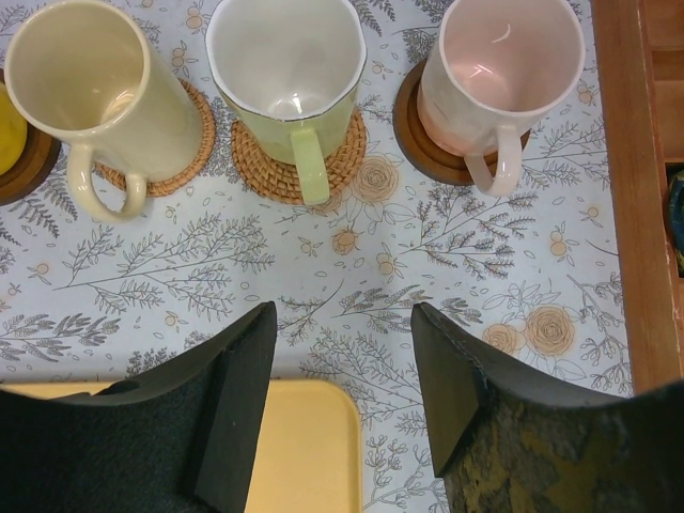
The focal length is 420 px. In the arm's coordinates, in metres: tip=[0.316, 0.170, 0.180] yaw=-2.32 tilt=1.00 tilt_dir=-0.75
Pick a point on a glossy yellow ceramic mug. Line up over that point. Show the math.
Glossy yellow ceramic mug: at (285, 58)
Where the gripper would land: (343, 314)
Gap right in the image ≈ -0.040 m
Gap up in the image ≈ 0.174 m
Image right, in the arm's axes = (cos(yaw), sin(yaw)) = (cos(-2.32), sin(-2.32)) = (-0.681, -0.732)
Image up, in the arm's axes = (-sin(yaw), cos(yaw)) = (0.732, -0.681)
Move = gap right · image right + gap up · image up = -0.040 · (-0.681, -0.732) + 0.174 · (0.732, -0.681) = (0.155, -0.089) m
Goal = tip + move = (0.316, 0.170) + (0.155, -0.089) = (0.471, 0.081) m
Length of the move = √(0.155² + (-0.089)²) = 0.179 m
Lined up before the move (within 0.02 m)? 0.179 ≥ 0.02, so no
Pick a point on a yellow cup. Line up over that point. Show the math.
Yellow cup: at (13, 125)
Where the gripper would land: (343, 314)
Gap right in the image ≈ -0.239 m
Gap up in the image ≈ 0.135 m
Image right, in the arm's axes = (cos(yaw), sin(yaw)) = (cos(-2.32), sin(-2.32)) = (-0.681, -0.732)
Image up, in the arm's axes = (-sin(yaw), cos(yaw)) = (0.732, -0.681)
Move = gap right · image right + gap up · image up = -0.239 · (-0.681, -0.732) + 0.135 · (0.732, -0.681) = (0.262, 0.083) m
Goal = tip + move = (0.316, 0.170) + (0.262, 0.083) = (0.578, 0.253) m
Length of the move = √(0.262² + 0.083²) = 0.275 m
Lined up before the move (within 0.02 m)? 0.275 ≥ 0.02, so no
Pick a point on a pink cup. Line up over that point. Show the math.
Pink cup: at (507, 58)
Where the gripper would land: (343, 314)
Gap right in the image ≈ 0.119 m
Gap up in the image ≈ 0.185 m
Image right, in the arm's axes = (cos(yaw), sin(yaw)) = (cos(-2.32), sin(-2.32)) = (-0.681, -0.732)
Image up, in the arm's axes = (-sin(yaw), cos(yaw)) = (0.732, -0.681)
Move = gap right · image right + gap up · image up = 0.119 · (-0.681, -0.732) + 0.185 · (0.732, -0.681) = (0.054, -0.213) m
Goal = tip + move = (0.316, 0.170) + (0.054, -0.213) = (0.370, -0.043) m
Length of the move = √(0.054² + (-0.213)²) = 0.220 m
Lined up before the move (within 0.02 m)? 0.220 ≥ 0.02, so no
